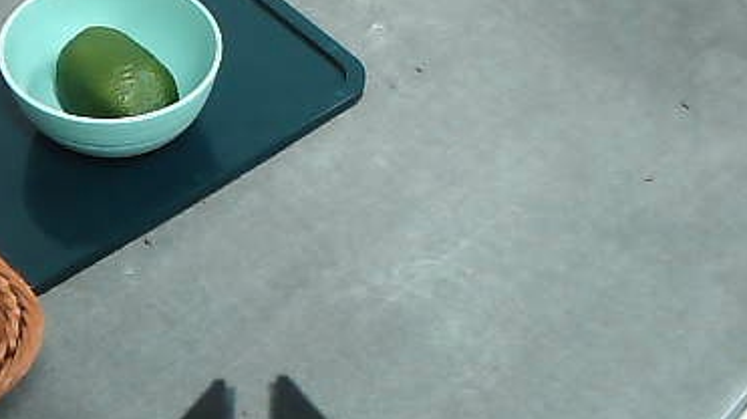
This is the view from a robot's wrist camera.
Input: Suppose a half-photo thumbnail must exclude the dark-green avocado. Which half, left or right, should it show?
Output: right
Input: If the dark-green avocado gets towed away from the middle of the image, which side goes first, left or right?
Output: left
